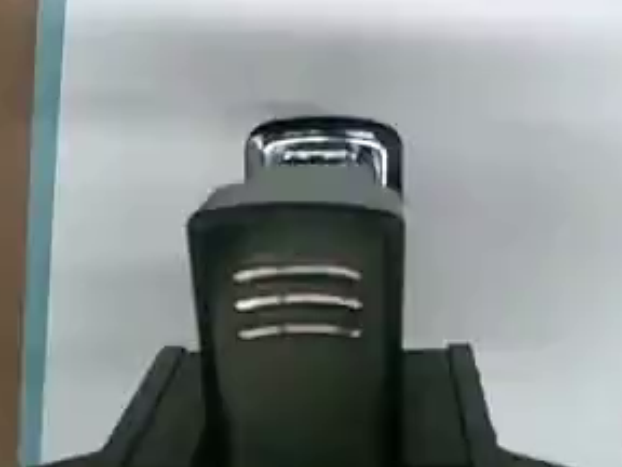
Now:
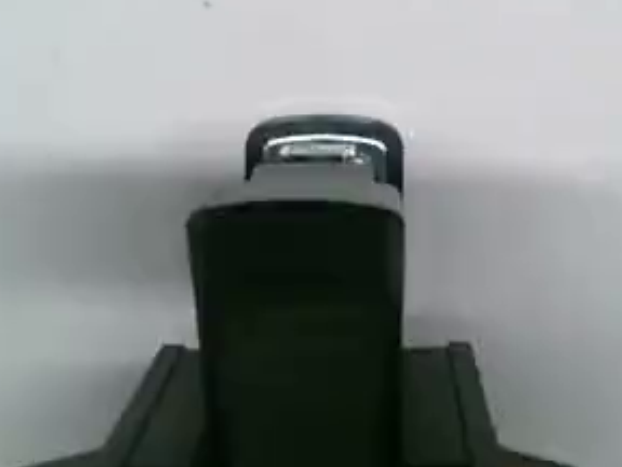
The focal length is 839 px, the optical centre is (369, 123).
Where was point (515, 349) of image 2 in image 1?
[558, 81]
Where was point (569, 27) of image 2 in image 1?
out of view
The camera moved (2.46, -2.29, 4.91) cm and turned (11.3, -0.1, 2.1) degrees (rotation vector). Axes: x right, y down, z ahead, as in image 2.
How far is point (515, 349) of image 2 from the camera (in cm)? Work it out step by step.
Same point in image 1: (558, 81)
Lens distortion: small
Without the rotation = (558, 81) rotated by (-11.3, 0.1, -2.1) degrees = (563, 240)
Shift in y = 240 - 349 = -109 px
Pixels from centre = 240 - 123 = 117 px
Depth = (focal length * move down - pixels from centre * move ahead) / shift = (839 * (-2.29) - 117 * 4.91) / (-109) = (-1921.31 - 574.47) / (-109) = -2495.78 / (-109) = 22.9 cm
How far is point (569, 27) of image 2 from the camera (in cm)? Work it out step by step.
Same point in image 1: out of view, so can't triangulate
Depth ≈ 22.9 cm
